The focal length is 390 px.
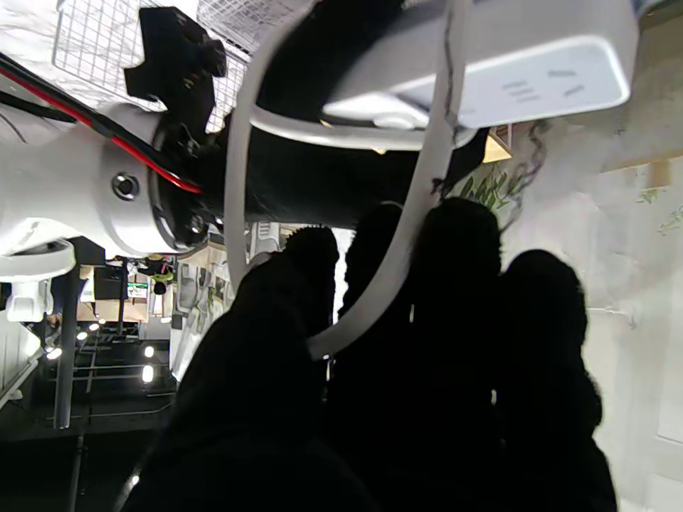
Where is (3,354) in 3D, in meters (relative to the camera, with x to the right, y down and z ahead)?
(-4.119, 1.205, 4.787)

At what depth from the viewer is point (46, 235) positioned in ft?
0.657

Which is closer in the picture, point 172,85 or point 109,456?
point 172,85

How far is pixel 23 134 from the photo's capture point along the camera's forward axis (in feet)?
0.609

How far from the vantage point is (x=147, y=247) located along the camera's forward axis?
8.11 inches

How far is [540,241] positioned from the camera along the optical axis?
2.153ft

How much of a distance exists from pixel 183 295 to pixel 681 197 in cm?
333.7

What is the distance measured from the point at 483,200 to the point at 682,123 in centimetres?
34.9

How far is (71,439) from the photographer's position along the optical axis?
4.507 meters

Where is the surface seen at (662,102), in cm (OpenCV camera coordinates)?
(46.1, -22.0, 54.5)

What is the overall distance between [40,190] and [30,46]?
0.672 metres

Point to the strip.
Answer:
(491,72)

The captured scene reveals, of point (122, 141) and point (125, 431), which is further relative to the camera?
point (125, 431)

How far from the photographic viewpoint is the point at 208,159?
19.7cm

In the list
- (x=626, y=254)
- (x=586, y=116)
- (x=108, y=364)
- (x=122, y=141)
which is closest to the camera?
(x=122, y=141)

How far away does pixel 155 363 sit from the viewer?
18.276ft

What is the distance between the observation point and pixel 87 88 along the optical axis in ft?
2.585

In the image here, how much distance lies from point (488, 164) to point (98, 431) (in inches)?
220.82
